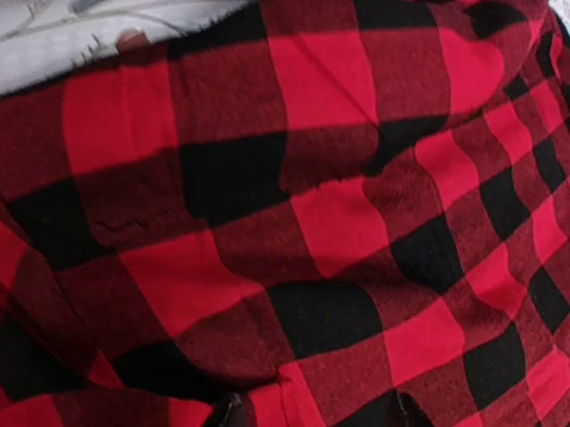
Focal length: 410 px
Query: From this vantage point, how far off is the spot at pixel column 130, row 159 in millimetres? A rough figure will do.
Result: 134 mm
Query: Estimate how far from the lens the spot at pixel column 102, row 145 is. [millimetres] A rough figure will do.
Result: 130 mm
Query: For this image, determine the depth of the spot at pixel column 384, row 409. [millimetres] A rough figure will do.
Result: 172 mm
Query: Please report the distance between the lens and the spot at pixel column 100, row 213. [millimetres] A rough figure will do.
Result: 135 mm
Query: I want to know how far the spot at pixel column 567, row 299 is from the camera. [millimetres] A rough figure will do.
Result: 230 mm
